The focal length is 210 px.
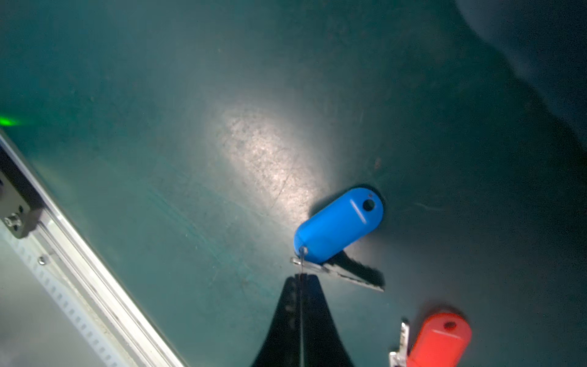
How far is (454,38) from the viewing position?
7.8 centimetres

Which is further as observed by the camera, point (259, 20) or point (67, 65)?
point (67, 65)

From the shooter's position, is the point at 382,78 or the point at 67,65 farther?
the point at 67,65

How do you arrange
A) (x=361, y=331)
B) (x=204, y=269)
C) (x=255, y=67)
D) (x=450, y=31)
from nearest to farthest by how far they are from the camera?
(x=450, y=31)
(x=255, y=67)
(x=361, y=331)
(x=204, y=269)

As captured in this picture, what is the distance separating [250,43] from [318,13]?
0.04m

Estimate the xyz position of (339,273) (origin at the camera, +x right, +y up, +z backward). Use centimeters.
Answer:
(2.7, -5.2, -11.9)

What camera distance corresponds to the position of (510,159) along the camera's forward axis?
8.2cm

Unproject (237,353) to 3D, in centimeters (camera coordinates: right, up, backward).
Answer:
(-4.5, -13.5, -16.8)

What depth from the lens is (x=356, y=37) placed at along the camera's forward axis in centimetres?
8.8

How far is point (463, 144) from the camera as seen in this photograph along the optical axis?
0.09m

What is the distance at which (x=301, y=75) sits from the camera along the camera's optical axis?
0.10 metres

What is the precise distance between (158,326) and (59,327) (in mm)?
192

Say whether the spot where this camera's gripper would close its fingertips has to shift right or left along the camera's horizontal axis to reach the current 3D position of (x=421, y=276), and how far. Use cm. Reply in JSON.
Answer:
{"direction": "right", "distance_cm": 6.1}

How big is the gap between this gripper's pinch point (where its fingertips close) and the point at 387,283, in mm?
50

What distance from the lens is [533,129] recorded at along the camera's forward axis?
78 millimetres

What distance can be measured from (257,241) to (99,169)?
0.14 m

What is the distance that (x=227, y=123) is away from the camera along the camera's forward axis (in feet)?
0.38

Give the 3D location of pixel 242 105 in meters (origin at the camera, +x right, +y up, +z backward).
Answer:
(-0.027, 0.036, -0.111)

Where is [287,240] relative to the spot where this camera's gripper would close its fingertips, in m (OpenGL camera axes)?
(-0.008, 0.015, -0.030)

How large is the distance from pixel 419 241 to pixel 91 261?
11.02 inches

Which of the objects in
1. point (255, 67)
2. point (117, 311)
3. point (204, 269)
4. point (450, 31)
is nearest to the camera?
point (450, 31)

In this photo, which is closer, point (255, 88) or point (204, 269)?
point (255, 88)

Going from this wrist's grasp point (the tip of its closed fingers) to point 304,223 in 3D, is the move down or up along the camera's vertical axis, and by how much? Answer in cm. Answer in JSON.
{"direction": "up", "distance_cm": 2.7}

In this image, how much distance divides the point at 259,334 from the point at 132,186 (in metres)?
0.14

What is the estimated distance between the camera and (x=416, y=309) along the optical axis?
0.363 feet

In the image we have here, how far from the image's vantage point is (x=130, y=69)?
0.422ft

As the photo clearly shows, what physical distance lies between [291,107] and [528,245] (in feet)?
0.39
